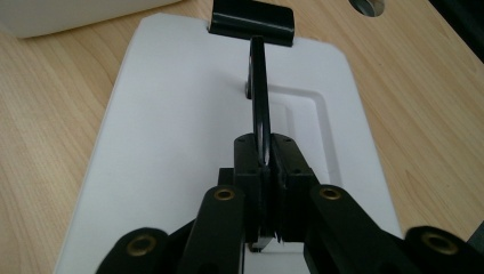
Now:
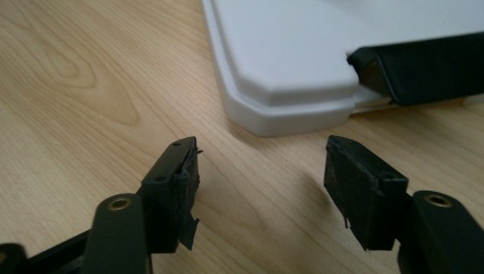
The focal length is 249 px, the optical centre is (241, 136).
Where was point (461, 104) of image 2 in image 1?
out of view
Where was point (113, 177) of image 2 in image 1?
out of view
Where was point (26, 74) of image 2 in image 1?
out of view
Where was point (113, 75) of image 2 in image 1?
[14, 230]
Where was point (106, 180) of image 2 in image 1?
out of view
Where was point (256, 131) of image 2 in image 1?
out of view
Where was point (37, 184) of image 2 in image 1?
out of view
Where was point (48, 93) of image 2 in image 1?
out of view
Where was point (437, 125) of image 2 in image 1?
out of view
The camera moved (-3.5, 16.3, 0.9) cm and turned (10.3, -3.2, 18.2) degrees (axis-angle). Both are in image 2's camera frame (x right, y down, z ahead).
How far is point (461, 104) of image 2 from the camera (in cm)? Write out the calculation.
Match in image 1: out of view, so can't triangulate
Depth by eye ≈ 14.2 cm
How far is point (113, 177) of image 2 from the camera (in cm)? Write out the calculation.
Match in image 1: out of view, so can't triangulate
Depth by eye ≈ 11.2 cm
